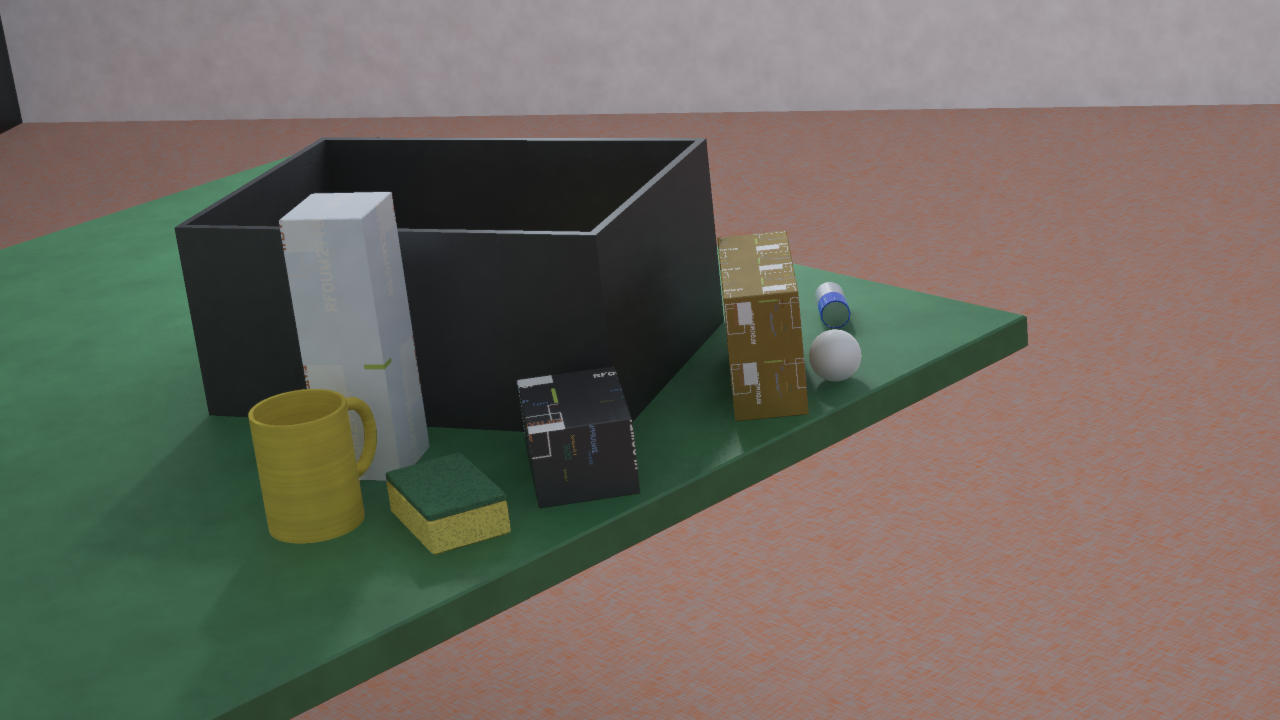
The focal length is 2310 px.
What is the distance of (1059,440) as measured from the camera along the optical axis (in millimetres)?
3505

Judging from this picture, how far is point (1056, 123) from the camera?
5095 mm

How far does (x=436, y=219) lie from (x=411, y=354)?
325 mm

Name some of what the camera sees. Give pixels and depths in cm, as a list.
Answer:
- ball (835, 355): 188.3 cm
- battery (832, 305): 201.6 cm

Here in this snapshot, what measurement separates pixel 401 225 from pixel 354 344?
1.274ft

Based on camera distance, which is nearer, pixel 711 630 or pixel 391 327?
pixel 391 327

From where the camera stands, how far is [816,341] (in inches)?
74.64

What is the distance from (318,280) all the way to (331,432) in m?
0.130

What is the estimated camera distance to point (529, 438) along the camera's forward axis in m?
1.714

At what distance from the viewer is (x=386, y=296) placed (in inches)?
70.07

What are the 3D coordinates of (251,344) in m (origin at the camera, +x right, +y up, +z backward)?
(-0.326, 0.013, -1.942)

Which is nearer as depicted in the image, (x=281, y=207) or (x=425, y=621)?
(x=425, y=621)

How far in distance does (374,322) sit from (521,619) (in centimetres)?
142.9

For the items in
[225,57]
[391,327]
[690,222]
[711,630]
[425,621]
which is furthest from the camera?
[225,57]

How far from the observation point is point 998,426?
3.578 meters

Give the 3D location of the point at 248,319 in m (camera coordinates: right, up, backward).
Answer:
(-0.327, 0.034, -1.934)

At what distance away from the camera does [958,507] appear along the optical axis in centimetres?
332.3

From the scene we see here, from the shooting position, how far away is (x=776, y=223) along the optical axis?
4.640 m
